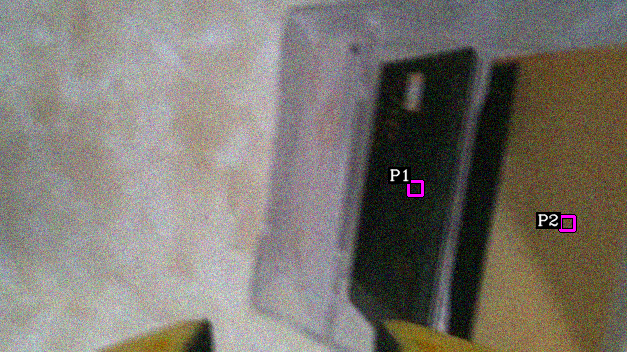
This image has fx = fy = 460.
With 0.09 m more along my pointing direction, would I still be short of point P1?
No.
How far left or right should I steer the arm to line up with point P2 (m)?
right: 0.058
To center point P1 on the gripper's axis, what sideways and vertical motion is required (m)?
right: 0.034, up: 0.012
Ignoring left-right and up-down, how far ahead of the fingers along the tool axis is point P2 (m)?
0.014
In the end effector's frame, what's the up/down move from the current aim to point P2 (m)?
up: 0.019
